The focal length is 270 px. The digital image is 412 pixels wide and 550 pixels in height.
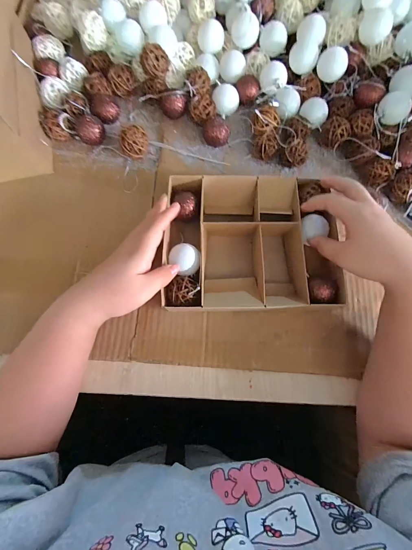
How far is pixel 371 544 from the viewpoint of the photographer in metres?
0.199

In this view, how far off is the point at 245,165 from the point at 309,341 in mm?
255

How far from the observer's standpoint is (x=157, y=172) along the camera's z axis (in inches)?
15.23

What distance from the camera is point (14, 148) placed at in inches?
11.66

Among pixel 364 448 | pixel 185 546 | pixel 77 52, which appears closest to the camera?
pixel 185 546

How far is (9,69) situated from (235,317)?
37.9 centimetres

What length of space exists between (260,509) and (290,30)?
0.601m

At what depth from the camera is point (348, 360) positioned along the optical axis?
0.323m

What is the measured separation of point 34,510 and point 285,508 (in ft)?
0.653

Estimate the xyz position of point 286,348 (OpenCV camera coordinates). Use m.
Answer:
(0.097, 0.089, 0.328)

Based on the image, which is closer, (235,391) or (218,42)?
(235,391)

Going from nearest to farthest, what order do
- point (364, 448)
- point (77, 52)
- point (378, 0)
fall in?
point (364, 448) → point (378, 0) → point (77, 52)

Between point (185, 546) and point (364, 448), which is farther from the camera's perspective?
point (364, 448)

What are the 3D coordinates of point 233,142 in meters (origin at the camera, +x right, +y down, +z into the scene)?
(0.041, -0.196, 0.404)

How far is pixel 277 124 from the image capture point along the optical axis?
385 millimetres

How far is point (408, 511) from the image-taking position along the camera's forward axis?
22.0cm

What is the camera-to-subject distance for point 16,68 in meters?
0.326

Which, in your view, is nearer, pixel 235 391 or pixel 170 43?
pixel 235 391

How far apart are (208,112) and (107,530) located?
45.9 cm

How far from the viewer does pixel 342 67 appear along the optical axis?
1.237 ft

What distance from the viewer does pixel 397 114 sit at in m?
0.371

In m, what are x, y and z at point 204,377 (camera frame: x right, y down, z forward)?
(-0.001, 0.120, 0.319)
